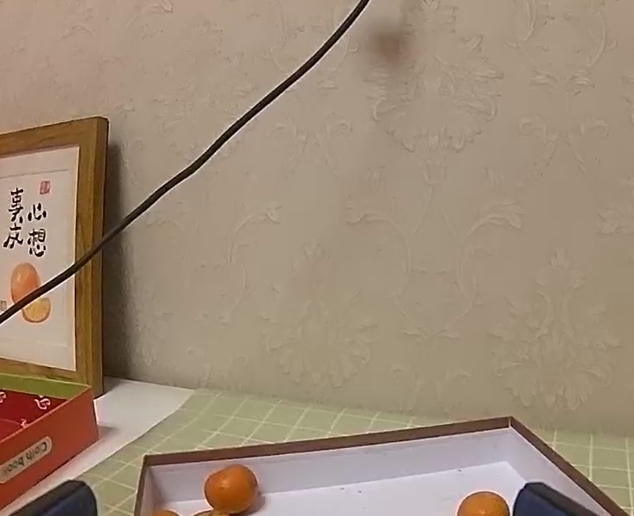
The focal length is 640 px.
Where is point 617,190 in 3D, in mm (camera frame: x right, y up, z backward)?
(292, 72, -577)

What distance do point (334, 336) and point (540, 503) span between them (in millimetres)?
590

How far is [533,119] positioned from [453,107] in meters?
0.081

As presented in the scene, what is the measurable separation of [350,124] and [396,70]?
75mm

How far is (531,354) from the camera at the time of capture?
0.631 metres

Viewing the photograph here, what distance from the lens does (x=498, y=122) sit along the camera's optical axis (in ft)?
2.006

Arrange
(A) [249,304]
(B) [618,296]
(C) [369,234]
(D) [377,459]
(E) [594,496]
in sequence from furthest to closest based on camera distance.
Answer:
1. (A) [249,304]
2. (C) [369,234]
3. (B) [618,296]
4. (D) [377,459]
5. (E) [594,496]

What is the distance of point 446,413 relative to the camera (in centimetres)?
67.3

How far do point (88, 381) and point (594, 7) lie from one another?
2.313ft

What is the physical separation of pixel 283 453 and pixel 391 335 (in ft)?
0.718

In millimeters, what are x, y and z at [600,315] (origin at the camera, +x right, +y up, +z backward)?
(285, -52, -599)

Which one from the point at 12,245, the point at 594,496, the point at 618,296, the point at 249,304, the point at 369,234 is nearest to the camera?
the point at 594,496

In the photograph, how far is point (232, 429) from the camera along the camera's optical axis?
2.112ft

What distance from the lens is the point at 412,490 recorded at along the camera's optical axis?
50.8 cm

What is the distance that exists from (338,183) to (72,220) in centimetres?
33.2

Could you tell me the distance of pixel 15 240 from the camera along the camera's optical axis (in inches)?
31.49

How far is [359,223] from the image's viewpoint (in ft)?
2.235

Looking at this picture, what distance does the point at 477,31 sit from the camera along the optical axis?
0.604 m

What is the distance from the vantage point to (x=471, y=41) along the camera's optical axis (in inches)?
23.96

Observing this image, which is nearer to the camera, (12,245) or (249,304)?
(249,304)

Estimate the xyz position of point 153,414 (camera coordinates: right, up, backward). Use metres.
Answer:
(-0.185, -0.173, -0.689)

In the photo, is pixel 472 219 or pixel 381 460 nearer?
pixel 381 460

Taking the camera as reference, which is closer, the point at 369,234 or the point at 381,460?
the point at 381,460
